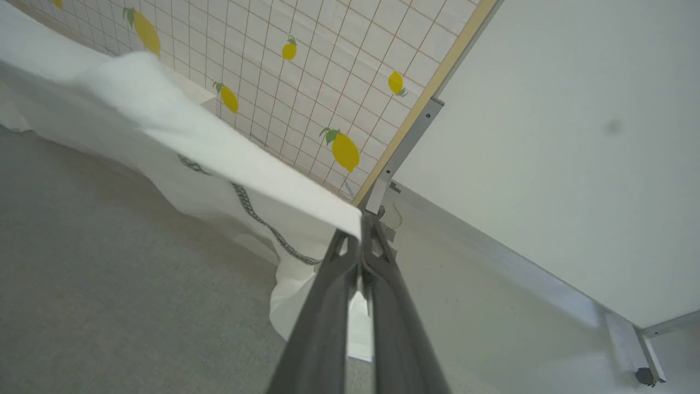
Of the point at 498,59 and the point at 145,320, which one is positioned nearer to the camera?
the point at 145,320

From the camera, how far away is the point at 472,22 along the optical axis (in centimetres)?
44.5

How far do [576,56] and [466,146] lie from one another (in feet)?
0.991

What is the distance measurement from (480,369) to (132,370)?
2.574 feet

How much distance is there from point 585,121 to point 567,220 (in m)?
0.317

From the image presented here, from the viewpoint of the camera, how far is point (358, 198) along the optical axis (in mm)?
774

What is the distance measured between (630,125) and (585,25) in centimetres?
26.2

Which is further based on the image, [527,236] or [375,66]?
[527,236]

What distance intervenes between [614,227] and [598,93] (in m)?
0.423

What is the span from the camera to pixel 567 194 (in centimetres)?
74.2

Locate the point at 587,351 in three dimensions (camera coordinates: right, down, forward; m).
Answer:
(0.815, 0.534, 0.879)

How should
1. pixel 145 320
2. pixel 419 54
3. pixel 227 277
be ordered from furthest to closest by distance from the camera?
pixel 419 54, pixel 227 277, pixel 145 320

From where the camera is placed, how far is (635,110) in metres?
0.570

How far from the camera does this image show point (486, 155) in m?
0.755

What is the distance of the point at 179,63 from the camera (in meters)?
0.699

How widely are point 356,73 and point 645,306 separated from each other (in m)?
1.243

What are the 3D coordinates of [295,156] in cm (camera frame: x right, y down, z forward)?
(-15.4, -11.3, 75.8)

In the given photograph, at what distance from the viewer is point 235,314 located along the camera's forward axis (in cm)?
22.2

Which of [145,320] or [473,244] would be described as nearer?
[145,320]

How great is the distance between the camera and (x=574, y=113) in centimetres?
62.0

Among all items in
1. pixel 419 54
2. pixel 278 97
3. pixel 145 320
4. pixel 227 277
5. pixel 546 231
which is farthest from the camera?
pixel 546 231

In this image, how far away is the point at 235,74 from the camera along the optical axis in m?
0.661

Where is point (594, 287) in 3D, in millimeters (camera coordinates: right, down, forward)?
(853, 318, 901)
